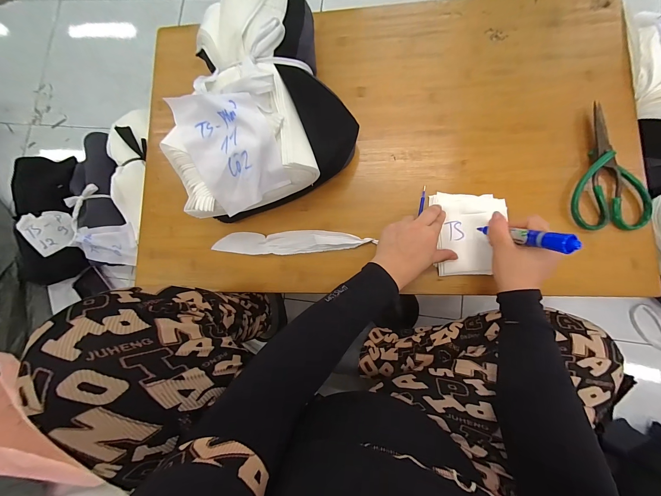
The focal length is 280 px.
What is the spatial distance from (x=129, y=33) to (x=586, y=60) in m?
1.012

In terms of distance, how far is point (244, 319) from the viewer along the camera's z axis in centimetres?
42.2

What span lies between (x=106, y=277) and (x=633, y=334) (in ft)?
4.015

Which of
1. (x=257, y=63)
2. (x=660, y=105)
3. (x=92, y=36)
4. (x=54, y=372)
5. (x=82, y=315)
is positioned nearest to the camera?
(x=54, y=372)

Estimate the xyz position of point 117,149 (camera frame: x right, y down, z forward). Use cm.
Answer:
(-50.4, -23.4, 66.4)

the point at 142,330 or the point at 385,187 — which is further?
the point at 385,187

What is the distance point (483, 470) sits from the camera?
0.345 metres

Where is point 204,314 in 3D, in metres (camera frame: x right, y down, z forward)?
(-0.135, 0.071, 0.302)

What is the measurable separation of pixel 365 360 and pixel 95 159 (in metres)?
0.793

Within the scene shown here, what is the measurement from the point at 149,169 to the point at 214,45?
0.248 meters

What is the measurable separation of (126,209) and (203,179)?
389 millimetres

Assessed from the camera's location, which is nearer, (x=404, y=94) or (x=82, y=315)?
(x=82, y=315)

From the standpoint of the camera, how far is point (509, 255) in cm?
34.3

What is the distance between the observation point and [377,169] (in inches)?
17.94

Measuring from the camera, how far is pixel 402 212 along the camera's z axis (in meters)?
0.440

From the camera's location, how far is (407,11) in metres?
0.496

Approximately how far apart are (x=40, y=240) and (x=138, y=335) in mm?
661

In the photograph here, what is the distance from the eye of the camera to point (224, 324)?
348 millimetres

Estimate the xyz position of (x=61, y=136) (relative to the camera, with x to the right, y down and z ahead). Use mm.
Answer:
(-745, -310, 778)

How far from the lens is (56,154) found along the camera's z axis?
2.430ft

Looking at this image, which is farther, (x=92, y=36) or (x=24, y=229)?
(x=92, y=36)

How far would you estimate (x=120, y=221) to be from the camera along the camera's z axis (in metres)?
0.690

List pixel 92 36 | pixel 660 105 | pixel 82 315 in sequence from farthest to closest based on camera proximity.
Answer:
pixel 92 36 → pixel 660 105 → pixel 82 315
